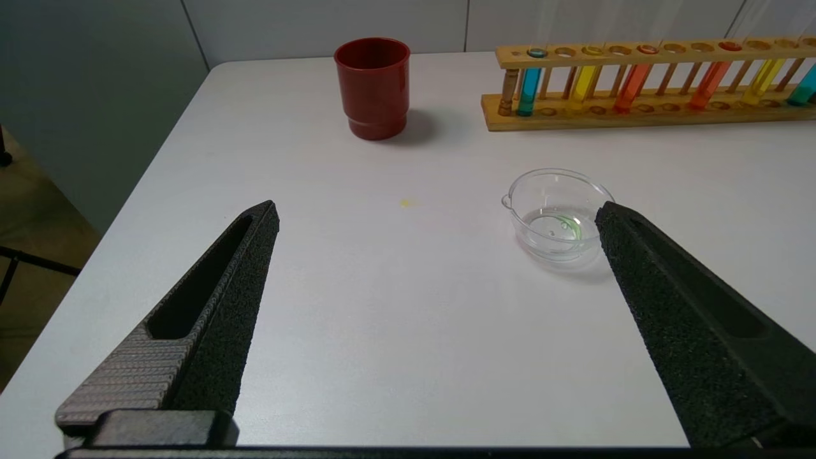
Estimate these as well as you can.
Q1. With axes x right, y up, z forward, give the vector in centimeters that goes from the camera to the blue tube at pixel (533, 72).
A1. [14.0, 16.6, 44.2]

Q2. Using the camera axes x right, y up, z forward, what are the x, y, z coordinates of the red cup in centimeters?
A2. [-3.7, 19.6, 47.9]

